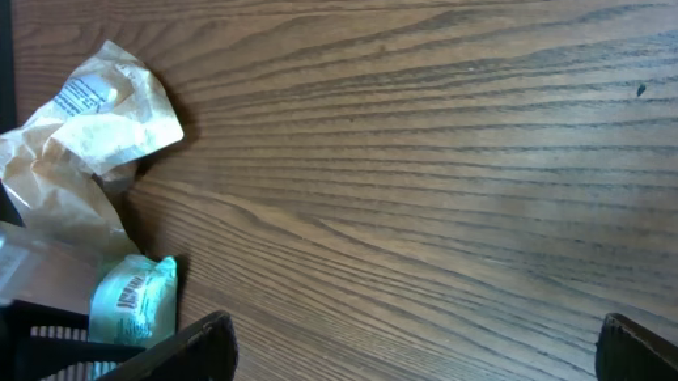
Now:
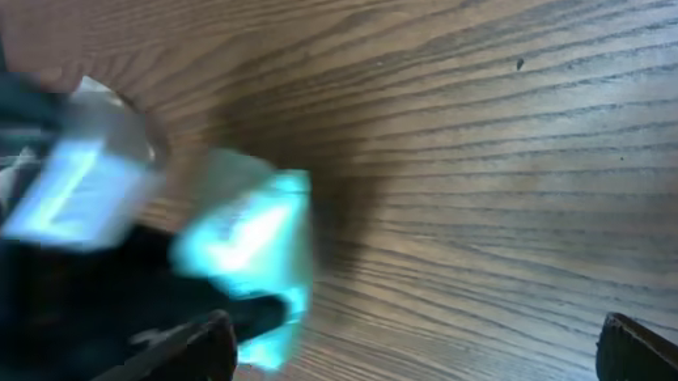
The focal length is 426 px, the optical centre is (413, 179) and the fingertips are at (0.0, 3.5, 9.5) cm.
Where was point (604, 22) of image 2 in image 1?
out of view
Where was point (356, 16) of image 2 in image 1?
[450, 15]
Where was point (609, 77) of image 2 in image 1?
out of view
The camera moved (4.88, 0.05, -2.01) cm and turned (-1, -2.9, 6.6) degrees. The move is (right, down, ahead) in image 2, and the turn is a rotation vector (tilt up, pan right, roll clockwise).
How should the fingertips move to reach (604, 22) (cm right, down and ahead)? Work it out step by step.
Same point in image 1: out of view, so can't triangulate
Depth by eye ≈ 16.6 cm
Right of the camera = (x − centre x) × depth / focal length = (604 − 413) × 16.6 / 426 = 7.4 cm
Down from the camera = (y − centre y) × depth / focal length = (22 − 179) × 16.6 / 426 = -6.1 cm
From the fingertips = (right, down, depth) − fingertips = (7.4, -6.1, 16.6) − (0.0, 3.5, 9.5) = (7.4, -9.6, 7.1) cm
Between the fingers? no
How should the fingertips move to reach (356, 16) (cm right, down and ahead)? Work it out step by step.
Same point in image 1: (450, 15)
Lens distortion: small
Without the rotation = (450, 15) rotated by (1, 2.9, -6.6) degrees = (452, 1)
Disparity in x = 452 − 356 = 96 px
Pixels from centre = 452 − 413 = 39 px
Depth = (focal length × move right − pixels from centre × move ahead) / disparity = (426 × 4.88 − 39 × (-2.01)) / 96 = (2078.88 − (-78.39)) / 96 = 2157.27 / 96 = 22.5 cm
Right of the camera = (x − centre x) × depth / focal length = (356 − 413) × 22.5 / 426 = -3.0 cm
Down from the camera = (y − centre y) × depth / focal length = (16 − 179) × 22.5 / 426 = -8.6 cm
From the fingertips = (right, down, depth) − fingertips = (-3.0, -8.6, 22.5) − (0.0, 3.5, 9.5) = (-3.0, -12.1, 13.0) cm
Between the fingers? no
